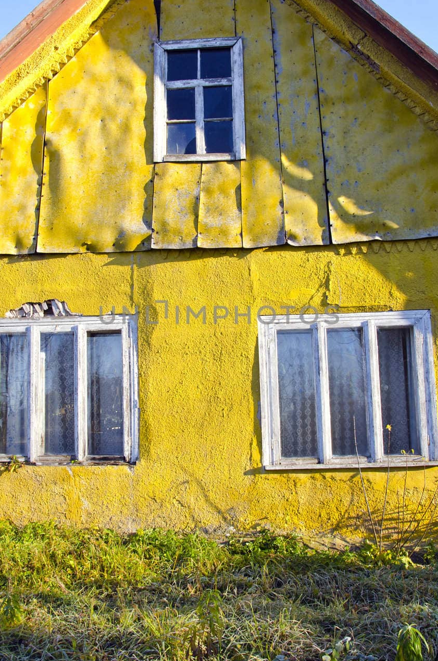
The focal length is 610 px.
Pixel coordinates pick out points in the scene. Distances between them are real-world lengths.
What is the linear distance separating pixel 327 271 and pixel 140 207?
1834 mm

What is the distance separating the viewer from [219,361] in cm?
555

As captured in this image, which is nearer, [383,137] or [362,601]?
[362,601]

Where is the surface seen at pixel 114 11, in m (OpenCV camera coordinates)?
(-1.05, -3.22, 6.07)

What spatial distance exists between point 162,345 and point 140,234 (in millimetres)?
1040

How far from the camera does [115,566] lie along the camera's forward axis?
486 centimetres

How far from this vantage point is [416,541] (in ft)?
17.3

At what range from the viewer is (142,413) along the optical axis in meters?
5.57

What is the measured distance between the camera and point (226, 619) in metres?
3.90

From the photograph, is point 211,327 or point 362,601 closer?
point 362,601

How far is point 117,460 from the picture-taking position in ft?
18.3

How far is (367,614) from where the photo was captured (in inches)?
156

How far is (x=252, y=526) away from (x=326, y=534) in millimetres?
643

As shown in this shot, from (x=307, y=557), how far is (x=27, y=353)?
3095 mm

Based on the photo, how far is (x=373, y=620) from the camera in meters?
3.86

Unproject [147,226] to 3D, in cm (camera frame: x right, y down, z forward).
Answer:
(-66, -96, 565)

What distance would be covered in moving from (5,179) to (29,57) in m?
1.22

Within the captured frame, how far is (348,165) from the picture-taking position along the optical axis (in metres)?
5.61

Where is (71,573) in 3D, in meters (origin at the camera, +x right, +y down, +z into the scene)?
(-1.16, 1.90, 4.85)

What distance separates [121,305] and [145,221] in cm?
81
